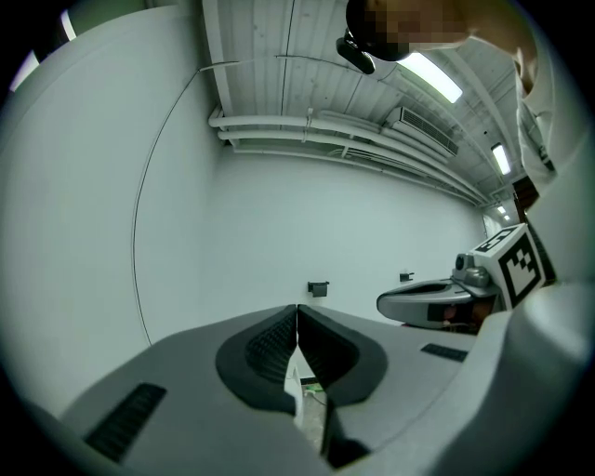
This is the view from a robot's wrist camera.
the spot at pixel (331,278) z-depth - 52.0 in
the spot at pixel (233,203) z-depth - 54.0 in
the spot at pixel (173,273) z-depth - 31.2 in
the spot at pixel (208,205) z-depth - 52.3 in
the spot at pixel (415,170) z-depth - 68.4 in
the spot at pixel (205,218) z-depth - 50.9 in
